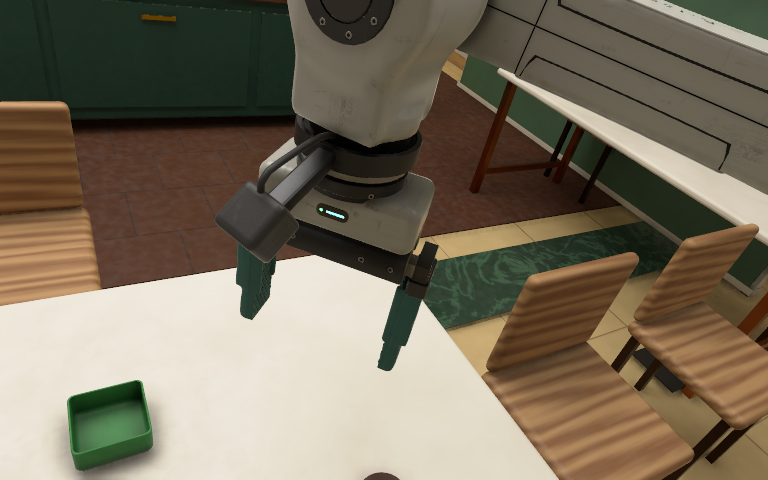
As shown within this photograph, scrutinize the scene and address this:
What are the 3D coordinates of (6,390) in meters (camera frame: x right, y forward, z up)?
(-0.572, 0.782, -0.228)

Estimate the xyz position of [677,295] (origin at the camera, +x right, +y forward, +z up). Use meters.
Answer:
(0.965, 1.694, -0.182)

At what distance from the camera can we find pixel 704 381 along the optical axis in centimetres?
154.2

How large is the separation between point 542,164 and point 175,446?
3.007 m

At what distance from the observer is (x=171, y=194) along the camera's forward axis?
99.32 inches

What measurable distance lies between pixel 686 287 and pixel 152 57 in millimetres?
2662

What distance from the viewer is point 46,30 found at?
2.421m

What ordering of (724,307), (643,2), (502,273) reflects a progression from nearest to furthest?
(643,2), (502,273), (724,307)

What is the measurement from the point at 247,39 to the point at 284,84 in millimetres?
352

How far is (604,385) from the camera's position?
1443 millimetres

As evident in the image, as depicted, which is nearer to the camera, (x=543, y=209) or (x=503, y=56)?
(x=503, y=56)

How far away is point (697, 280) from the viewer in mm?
1698

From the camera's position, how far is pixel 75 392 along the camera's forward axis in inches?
31.59

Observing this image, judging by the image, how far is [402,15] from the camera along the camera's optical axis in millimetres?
208

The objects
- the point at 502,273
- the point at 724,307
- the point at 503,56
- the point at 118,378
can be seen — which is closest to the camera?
the point at 503,56

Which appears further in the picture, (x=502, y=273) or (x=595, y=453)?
(x=502, y=273)

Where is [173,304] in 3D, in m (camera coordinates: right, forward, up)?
(-0.402, 0.985, -0.123)

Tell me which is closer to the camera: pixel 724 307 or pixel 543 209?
pixel 724 307

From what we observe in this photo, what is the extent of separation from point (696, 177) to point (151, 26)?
8.622 feet

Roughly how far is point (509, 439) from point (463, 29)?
81.1 centimetres

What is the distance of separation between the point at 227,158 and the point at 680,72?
288.0 cm

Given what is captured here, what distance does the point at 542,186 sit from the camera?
11.326ft

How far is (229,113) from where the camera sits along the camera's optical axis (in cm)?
309.7
